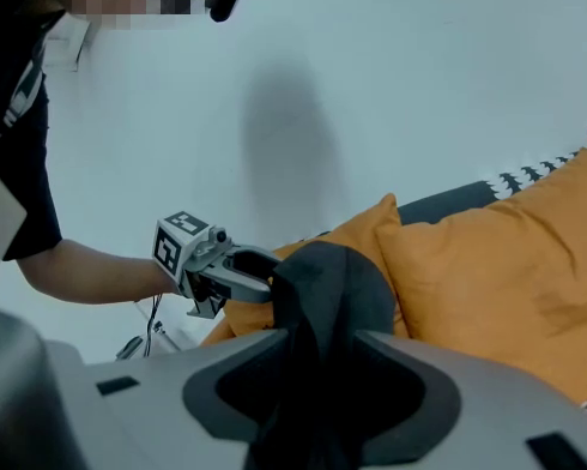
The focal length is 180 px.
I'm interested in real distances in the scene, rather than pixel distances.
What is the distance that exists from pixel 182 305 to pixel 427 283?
106.1 cm

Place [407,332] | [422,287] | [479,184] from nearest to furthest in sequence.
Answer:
[422,287] < [407,332] < [479,184]

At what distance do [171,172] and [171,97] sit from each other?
28.6 cm

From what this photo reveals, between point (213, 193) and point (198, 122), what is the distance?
24.6cm

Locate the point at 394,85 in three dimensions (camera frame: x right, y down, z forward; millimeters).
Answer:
(206, -326, 290)

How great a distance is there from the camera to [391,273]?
225mm

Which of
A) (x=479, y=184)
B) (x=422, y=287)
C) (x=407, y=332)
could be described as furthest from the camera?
(x=479, y=184)

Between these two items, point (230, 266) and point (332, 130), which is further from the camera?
point (332, 130)

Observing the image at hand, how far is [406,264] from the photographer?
0.656ft

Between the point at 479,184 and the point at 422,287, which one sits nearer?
the point at 422,287

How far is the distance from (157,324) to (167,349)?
0.145 meters

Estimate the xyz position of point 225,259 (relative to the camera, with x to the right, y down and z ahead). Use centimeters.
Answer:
(-9.4, 3.3, 24.5)

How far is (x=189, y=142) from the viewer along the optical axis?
1.877 ft

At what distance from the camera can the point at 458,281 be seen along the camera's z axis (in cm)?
15.9

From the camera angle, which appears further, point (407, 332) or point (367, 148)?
point (367, 148)

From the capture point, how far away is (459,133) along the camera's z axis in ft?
0.866

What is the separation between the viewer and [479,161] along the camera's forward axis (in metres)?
0.260

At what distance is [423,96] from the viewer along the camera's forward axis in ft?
0.892

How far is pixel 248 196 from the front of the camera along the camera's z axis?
0.550 m

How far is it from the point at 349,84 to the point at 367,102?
0.196ft

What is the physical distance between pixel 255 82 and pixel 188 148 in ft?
1.098

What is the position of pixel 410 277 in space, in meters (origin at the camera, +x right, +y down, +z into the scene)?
(0.143, 0.052, 0.192)

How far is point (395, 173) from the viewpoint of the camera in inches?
14.16
